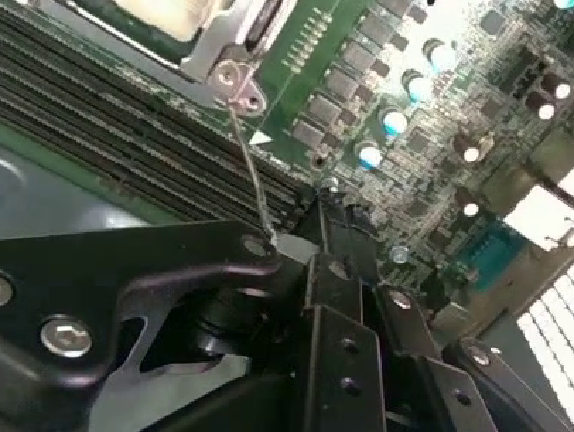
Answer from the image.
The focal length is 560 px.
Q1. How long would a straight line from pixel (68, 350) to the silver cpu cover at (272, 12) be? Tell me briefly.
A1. Just about 14.5 centimetres.

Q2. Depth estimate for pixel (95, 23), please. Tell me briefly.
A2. Somewhere near 18.8 centimetres.

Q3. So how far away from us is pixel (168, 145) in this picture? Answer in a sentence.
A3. Its depth is about 20.8 centimetres.

